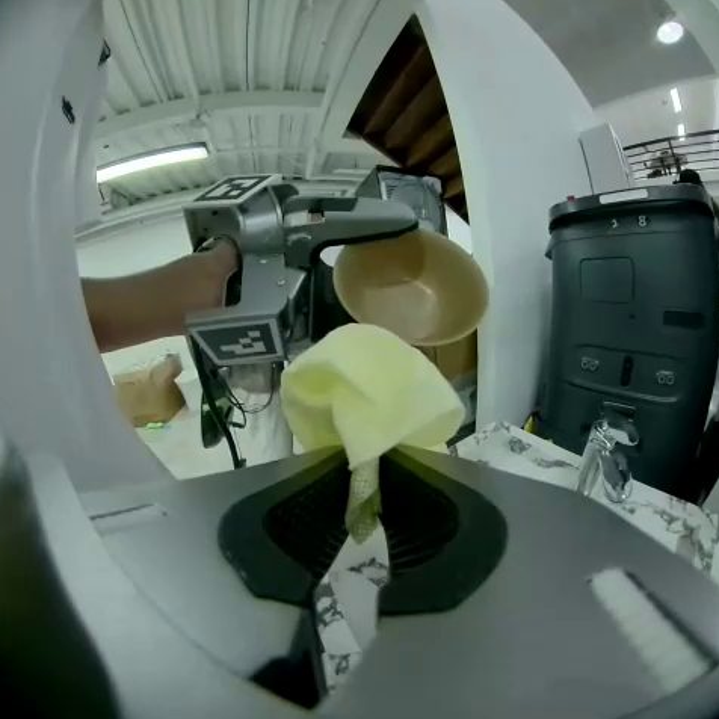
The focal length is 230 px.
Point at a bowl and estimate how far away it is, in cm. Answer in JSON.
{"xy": [411, 286], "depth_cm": 21.1}
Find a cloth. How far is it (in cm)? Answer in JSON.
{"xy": [366, 390], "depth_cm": 9.7}
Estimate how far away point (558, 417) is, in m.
0.643
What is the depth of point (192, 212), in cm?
14.1
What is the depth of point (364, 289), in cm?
19.7
